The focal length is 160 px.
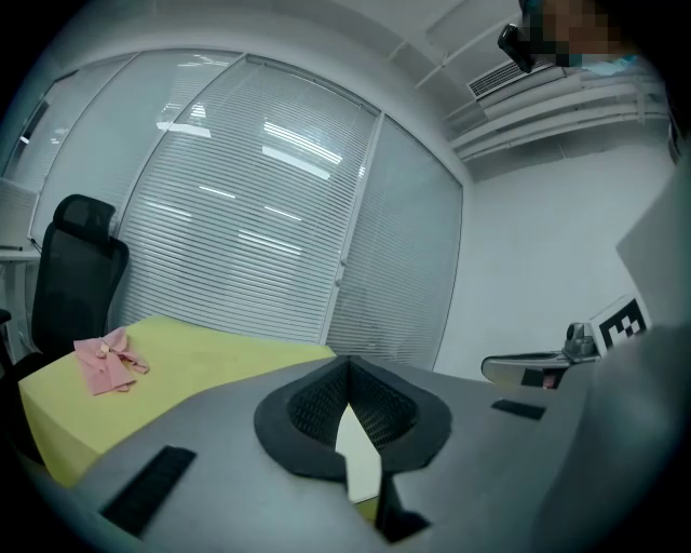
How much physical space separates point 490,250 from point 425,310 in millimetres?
870

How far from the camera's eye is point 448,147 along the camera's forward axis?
3.955 feet

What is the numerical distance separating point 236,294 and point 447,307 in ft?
4.70

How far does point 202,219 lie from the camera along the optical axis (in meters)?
0.50

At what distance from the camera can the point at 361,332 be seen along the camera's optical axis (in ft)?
2.81

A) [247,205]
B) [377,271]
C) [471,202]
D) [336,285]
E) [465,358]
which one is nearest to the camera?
[247,205]

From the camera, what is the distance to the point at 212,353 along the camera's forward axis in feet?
1.23

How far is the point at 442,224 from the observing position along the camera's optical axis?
1.14 meters

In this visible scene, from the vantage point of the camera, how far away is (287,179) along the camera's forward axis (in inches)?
25.60

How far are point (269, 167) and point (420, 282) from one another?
108.6cm

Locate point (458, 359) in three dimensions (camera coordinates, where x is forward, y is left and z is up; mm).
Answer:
(1095, -923, -682)

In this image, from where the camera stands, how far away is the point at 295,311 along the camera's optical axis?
2.266ft

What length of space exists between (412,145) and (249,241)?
4.357 feet

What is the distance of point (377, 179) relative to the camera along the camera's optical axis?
87.2 centimetres

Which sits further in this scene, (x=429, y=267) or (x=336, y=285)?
(x=429, y=267)

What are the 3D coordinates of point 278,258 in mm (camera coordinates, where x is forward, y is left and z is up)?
(652, 285, 74)

